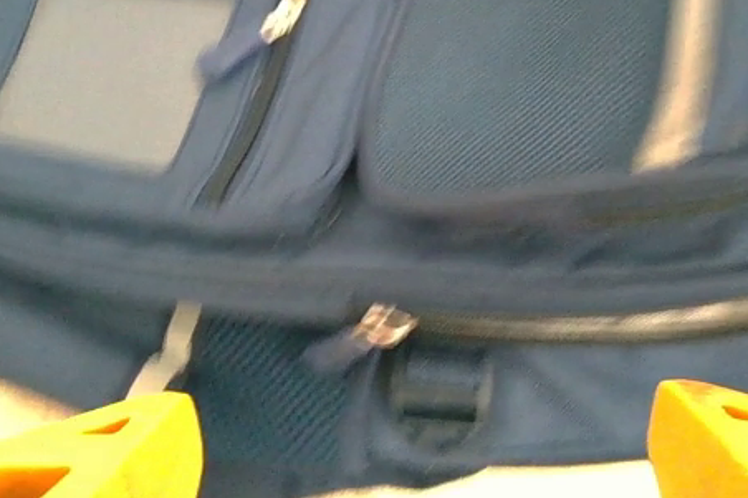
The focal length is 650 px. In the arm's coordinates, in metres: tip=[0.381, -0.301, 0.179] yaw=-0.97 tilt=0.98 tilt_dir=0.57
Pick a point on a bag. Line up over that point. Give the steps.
Bag: at (414, 124)
Spot straight below the gripper: (398, 494)
Error right in the picture ≈ 0.001 m
Error up in the picture ≈ 0.094 m
Picture right, in the arm's axes = (cos(yaw), sin(yaw)) = (cos(-0.97), sin(-0.97)) = (0.565, -0.825)
Picture up, in the arm's axes = (-sin(yaw), cos(yaw)) = (0.825, 0.565)
Move = error right × picture right + error up × picture up = 0.001 × (0.565, -0.825) + 0.094 × (0.825, 0.565) = (0.078, 0.052) m
New position = tip + move = (0.381, -0.301) + (0.078, 0.052) = (0.459, -0.249) m
Length of the move = √(0.078² + 0.052²) = 0.094 m
Lined up already (within 0.02 m)? 0.094 ≥ 0.02, so no
